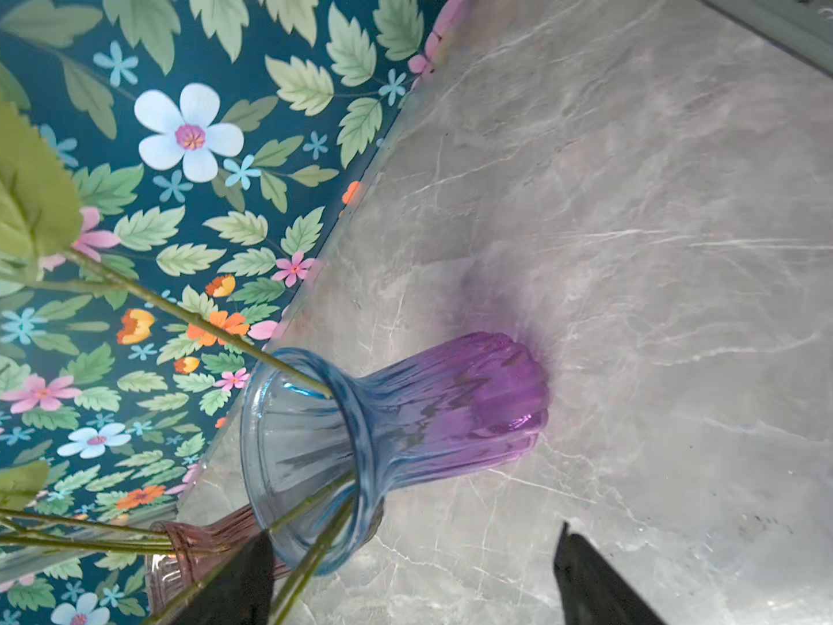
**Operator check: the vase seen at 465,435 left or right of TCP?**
right

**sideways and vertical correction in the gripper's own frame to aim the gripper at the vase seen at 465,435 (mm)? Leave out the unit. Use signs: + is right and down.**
[40, 83]

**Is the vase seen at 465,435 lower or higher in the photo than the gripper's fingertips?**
higher

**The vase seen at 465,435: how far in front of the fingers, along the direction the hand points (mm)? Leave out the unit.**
142

